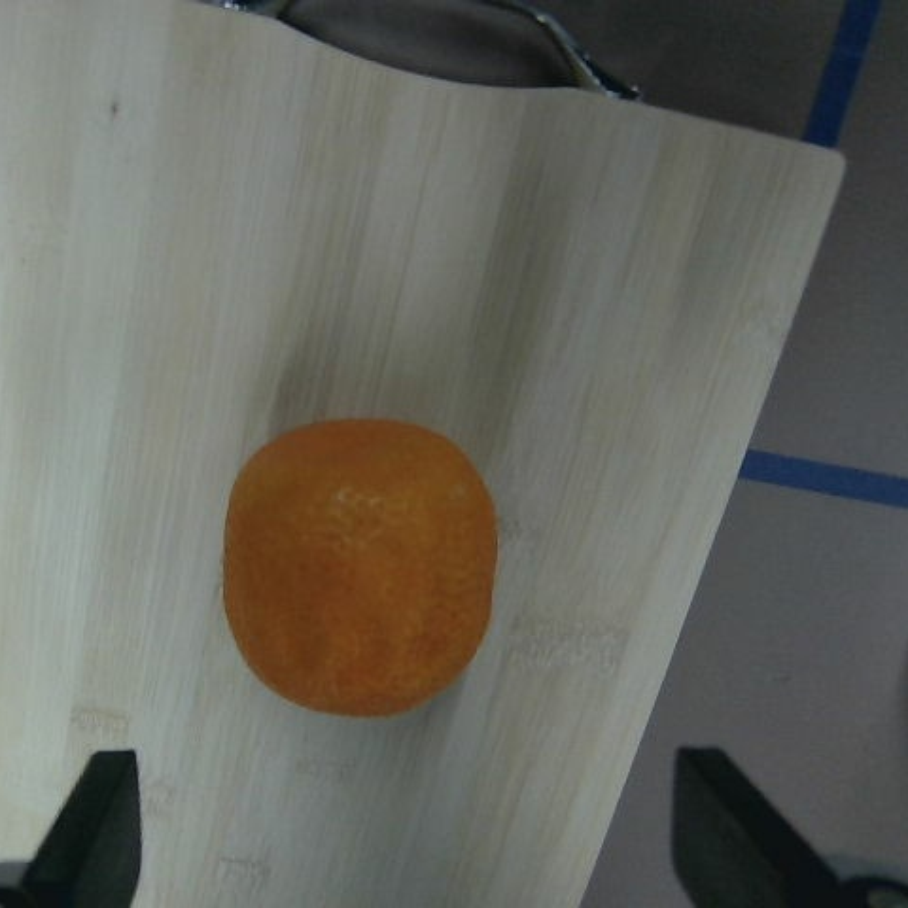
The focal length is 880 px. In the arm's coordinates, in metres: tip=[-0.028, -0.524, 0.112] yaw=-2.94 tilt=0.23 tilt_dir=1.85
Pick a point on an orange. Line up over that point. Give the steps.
Orange: pixel (360, 534)
Where the gripper would land: (380, 643)
Error right in the picture ≈ -0.004 m
Error up in the picture ≈ 0.024 m
Picture right, in the arm's axes = (cos(yaw), sin(yaw)) = (cos(-2.94), sin(-2.94)) = (-0.980, -0.200)
Picture up, in the arm's axes = (-sin(yaw), cos(yaw)) = (0.200, -0.980)
Move = error right × picture right + error up × picture up = -0.004 × (-0.980, -0.200) + 0.024 × (0.200, -0.980) = (0.009, -0.023) m
Goal = tip + move = (-0.028, -0.524) + (0.009, -0.023) = (-0.019, -0.547) m
Length of the move = √(0.009² + (-0.023)²) = 0.025 m
Lined up already (within 0.02 m)? 0.025 ≥ 0.02, so no
